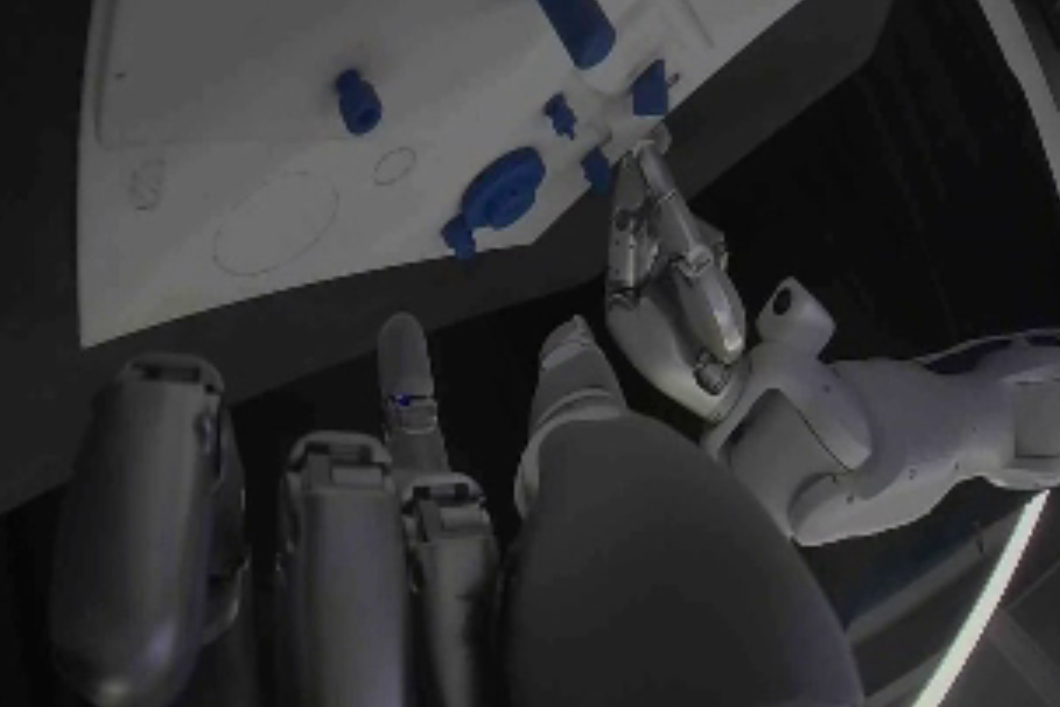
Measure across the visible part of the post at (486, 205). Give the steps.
Actual size ≈ 7.4 cm
Opposite edges: (446, 236), (541, 165)
Apparent size = √((541 - 446)² + (236 - 165)²) = 119 px
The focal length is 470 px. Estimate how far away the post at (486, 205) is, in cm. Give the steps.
Depth = focal length × actual size / apparent size = 470 × 7.4 / 119 = 29.2 cm
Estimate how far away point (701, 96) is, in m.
0.359
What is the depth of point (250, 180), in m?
0.160
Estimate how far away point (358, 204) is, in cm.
22.4
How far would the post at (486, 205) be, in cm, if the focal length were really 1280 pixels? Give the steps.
Depth = focal length × actual size / apparent size = 1280 × 7.4 / 119 = 79.6 cm
